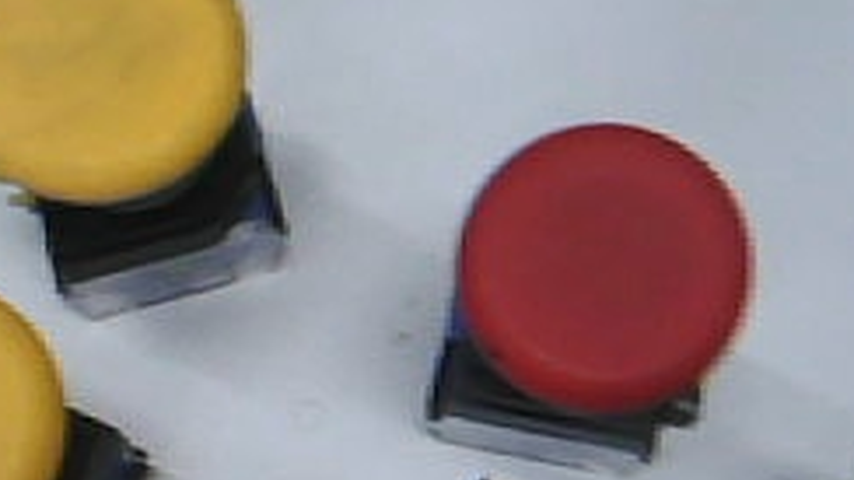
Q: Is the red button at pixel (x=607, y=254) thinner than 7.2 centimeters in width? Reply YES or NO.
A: YES
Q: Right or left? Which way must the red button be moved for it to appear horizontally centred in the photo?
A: left
